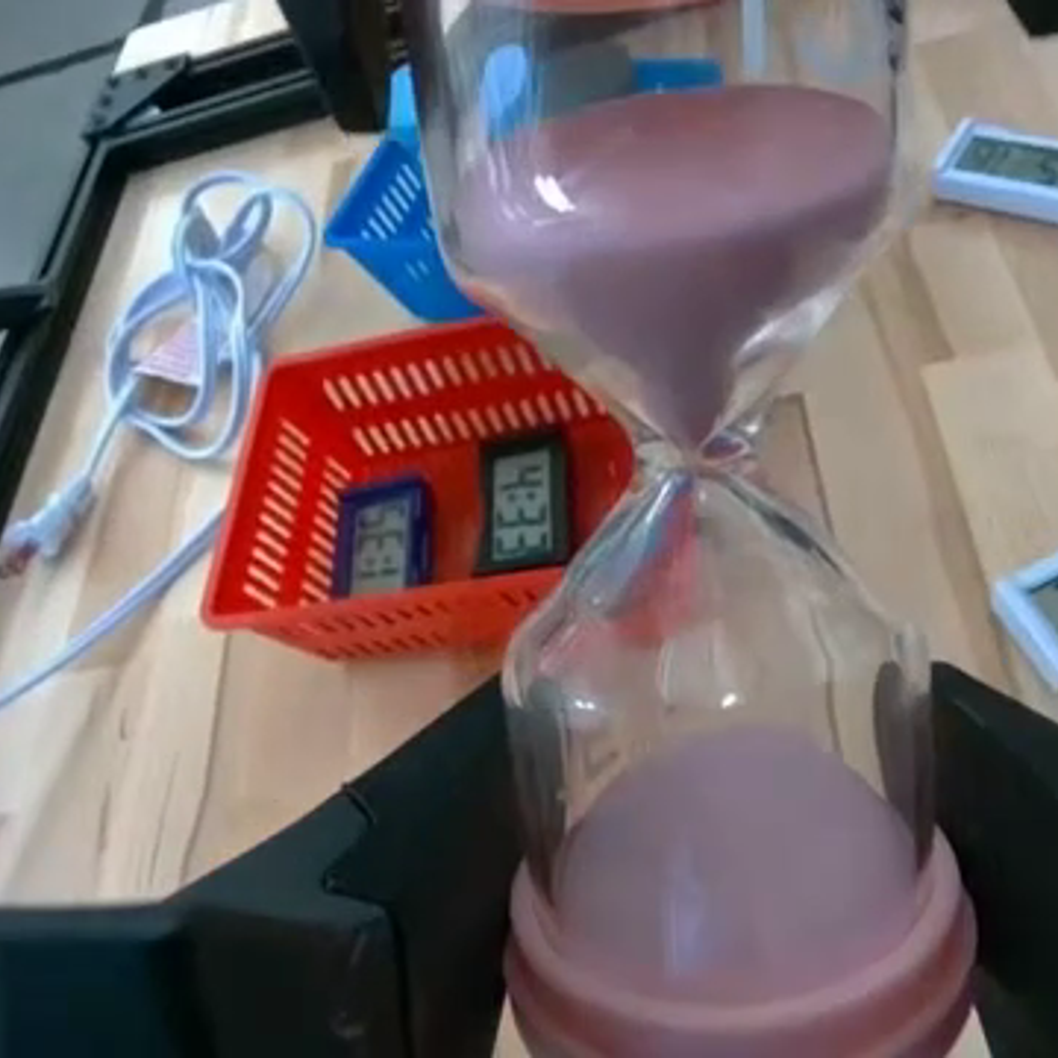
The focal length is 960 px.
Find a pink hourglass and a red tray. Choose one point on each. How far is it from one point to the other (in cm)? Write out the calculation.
Pink hourglass: pixel (706, 501), depth: about 7.5 cm
Red tray: pixel (324, 501), depth: about 36.5 cm
Gap in the image plane: about 12.7 cm
Depth gap = 36.5 - 7.5 = 29.0 cm
Total distance = sqrt(gap in the image plane^2 + depth gap^2) = sqrt(12.7^2 + 29.0^2) = 31.7 cm
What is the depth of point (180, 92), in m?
0.574
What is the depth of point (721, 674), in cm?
7.2
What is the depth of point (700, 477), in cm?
7.6
